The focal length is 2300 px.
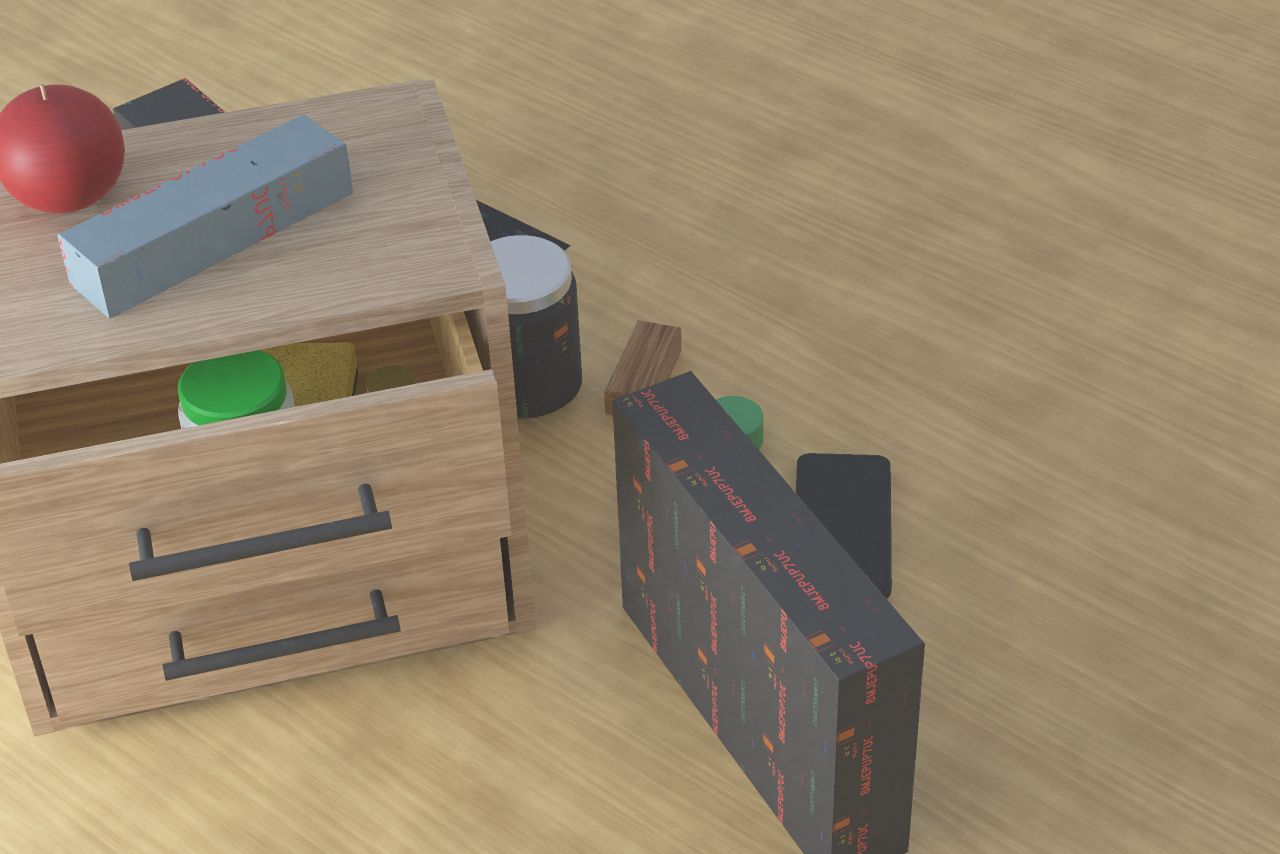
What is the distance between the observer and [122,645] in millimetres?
1472

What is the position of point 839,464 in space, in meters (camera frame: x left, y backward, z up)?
(-0.146, -1.679, -0.027)

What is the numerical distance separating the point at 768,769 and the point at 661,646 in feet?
0.465

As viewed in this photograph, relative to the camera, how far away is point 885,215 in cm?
190.9

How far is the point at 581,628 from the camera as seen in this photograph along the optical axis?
1579mm

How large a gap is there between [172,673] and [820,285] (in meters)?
0.648

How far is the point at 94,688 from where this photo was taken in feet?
4.891

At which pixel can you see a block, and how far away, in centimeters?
[644,360], 174.4 centimeters

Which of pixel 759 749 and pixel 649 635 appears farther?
pixel 649 635

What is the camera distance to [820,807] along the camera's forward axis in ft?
4.518

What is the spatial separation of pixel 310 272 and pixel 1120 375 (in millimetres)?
675

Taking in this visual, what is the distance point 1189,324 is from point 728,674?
56.5 centimetres

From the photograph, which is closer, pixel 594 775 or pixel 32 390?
pixel 32 390

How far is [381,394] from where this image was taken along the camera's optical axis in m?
1.328

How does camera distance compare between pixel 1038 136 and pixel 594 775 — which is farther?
pixel 1038 136

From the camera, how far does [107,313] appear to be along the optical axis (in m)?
1.359

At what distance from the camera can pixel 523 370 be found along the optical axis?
169.7 cm

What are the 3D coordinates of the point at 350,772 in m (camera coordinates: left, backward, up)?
(0.188, -1.492, -0.224)
